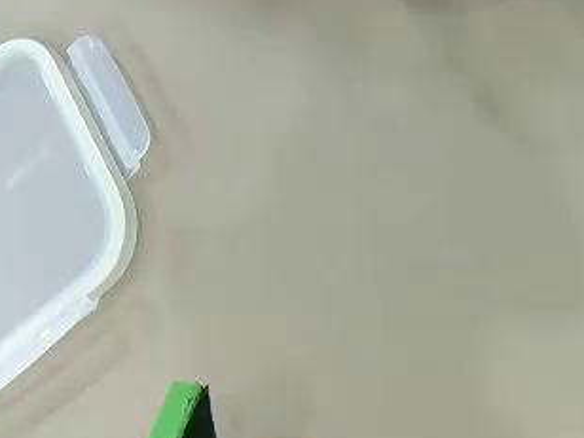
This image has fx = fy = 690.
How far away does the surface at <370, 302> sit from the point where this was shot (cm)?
25 centimetres
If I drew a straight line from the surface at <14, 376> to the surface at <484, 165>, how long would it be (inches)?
9 inches
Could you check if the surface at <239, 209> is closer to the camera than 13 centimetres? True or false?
false
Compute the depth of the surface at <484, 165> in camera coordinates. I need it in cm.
25 centimetres
